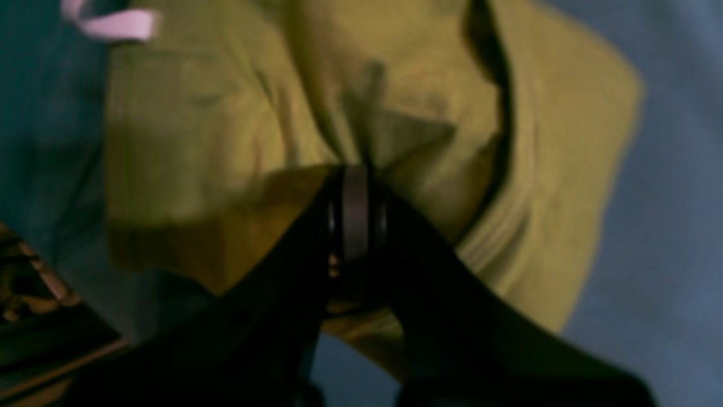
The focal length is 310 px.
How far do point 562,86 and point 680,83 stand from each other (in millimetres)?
65

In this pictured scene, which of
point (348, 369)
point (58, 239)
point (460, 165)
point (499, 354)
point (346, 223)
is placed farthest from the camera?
point (58, 239)

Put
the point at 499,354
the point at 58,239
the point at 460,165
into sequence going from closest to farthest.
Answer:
the point at 499,354 < the point at 460,165 < the point at 58,239

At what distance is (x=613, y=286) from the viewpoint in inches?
5.35

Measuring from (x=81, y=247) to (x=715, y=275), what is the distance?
328 mm

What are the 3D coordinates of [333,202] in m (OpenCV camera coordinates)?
(-0.009, 0.000, 0.093)

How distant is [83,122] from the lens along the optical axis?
18.8 cm

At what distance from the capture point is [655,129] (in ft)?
0.446

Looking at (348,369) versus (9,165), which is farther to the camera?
(9,165)

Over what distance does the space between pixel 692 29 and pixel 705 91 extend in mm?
29

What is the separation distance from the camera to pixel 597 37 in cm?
13.9

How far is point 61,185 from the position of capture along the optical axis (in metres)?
0.190

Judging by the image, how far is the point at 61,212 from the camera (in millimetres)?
190

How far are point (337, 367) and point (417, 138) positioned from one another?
118 mm

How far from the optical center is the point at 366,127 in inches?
4.54

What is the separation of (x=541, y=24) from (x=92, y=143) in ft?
0.807

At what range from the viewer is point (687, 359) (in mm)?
130

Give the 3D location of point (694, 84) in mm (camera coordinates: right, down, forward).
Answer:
(148, -53, 135)

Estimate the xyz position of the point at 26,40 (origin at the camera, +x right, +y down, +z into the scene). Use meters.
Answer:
(-0.215, -0.104, 0.193)

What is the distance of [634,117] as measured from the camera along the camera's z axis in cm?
13.6

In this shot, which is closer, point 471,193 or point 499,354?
point 499,354

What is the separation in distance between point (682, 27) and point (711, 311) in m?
0.127

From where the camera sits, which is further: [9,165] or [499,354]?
[9,165]
